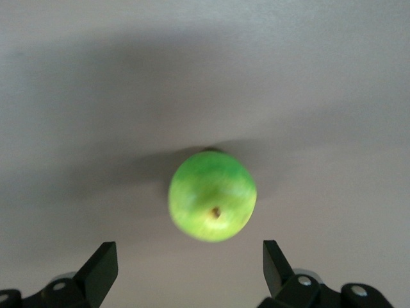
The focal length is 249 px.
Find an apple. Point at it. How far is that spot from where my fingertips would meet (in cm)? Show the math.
Where the fingertips would meet: pixel (190, 245), depth ≈ 16.4 cm
Apple: pixel (213, 195), depth ≈ 21.0 cm
Forward = object depth - fingertip depth = 21.0 - 16.4 = 4.6 cm
Right of the fingertips ≈ 1.7 cm
Down from the fingertips ≈ -2.6 cm
Straight-line distance = √(forward² + right² + down²) = √(4.6² + 1.7² + (-2.6)²) = 5.6 cm
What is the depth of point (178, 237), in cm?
30.3
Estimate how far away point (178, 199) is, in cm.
21.5
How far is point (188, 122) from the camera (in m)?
0.239
